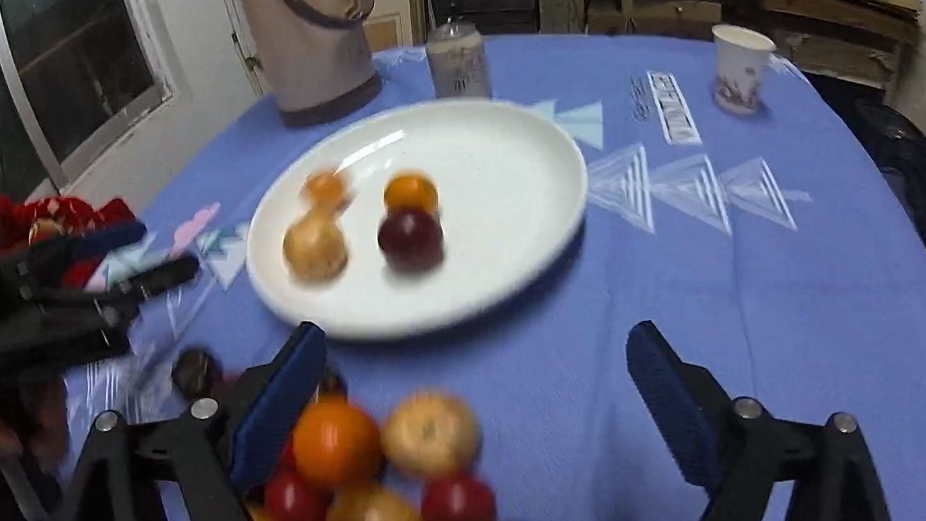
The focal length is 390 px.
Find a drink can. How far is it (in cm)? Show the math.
Location: (458, 60)
Edge pixels: (429, 66), (486, 56)
Size in pixels = √((486 - 429)² + (66 - 56)²) = 58 px
Actual size ≈ 6.2 cm
Distance from the camera = focal length · actual size / size in pixels = 390 · 6.2 / 58 = 41.7 cm
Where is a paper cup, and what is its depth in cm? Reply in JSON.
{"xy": [738, 70], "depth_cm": 32.0}
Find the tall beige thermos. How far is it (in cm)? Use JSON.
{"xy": [308, 2], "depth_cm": 38.5}
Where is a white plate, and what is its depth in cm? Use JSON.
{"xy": [519, 156], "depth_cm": 32.2}
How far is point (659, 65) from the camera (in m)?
0.458
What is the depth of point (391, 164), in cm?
35.6
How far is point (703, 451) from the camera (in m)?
0.061
